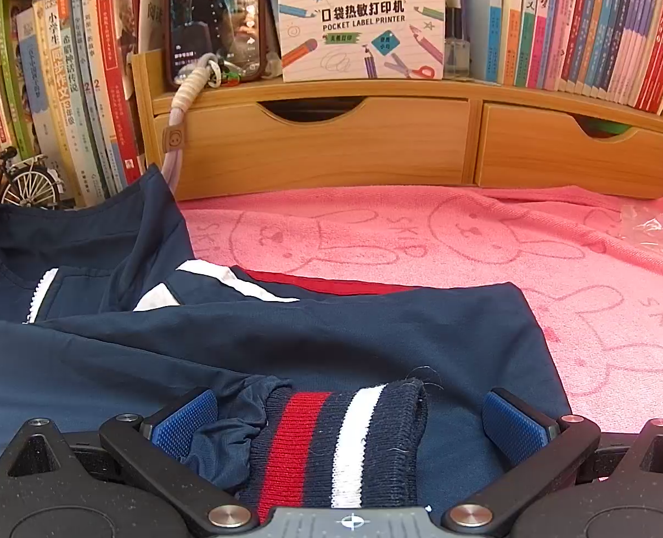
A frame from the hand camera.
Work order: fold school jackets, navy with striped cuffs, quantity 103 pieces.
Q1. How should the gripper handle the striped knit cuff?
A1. Pinch it gently, without snagging threads.

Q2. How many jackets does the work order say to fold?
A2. 103 pieces

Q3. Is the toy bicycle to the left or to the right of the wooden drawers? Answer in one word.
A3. Left

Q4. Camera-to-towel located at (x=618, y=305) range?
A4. About 0.192 m.

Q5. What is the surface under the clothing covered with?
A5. It is covered with a pink cloth that has rabbit drawings on it.

